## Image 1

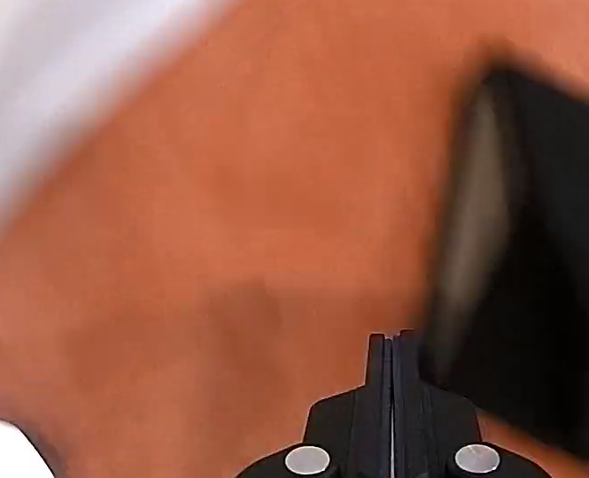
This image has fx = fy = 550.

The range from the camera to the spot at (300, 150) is 215 millimetres.
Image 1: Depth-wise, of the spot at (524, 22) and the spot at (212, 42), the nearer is the spot at (212, 42).
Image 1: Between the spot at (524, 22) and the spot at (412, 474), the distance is 292 millimetres.
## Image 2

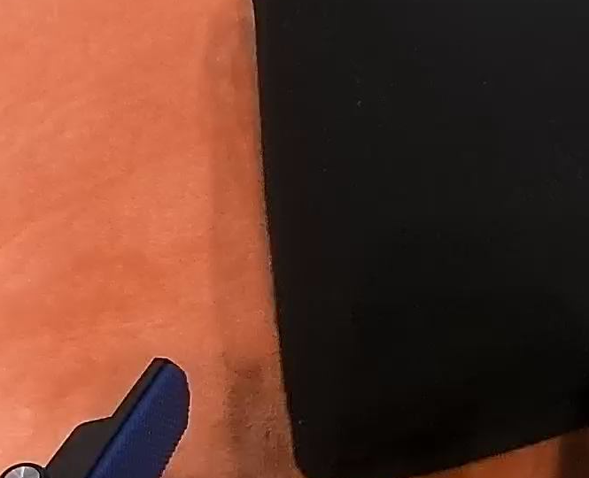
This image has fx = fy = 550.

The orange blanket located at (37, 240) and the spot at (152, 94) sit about 86 millimetres from each other.
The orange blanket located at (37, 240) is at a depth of 204 millimetres.
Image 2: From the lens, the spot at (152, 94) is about 243 millimetres away.
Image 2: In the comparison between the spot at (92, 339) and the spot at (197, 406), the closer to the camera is the spot at (197, 406).
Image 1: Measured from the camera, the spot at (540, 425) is 178 millimetres away.
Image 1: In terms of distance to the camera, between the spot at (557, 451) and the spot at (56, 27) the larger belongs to the spot at (56, 27).
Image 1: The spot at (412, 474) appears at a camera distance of 80 millimetres.
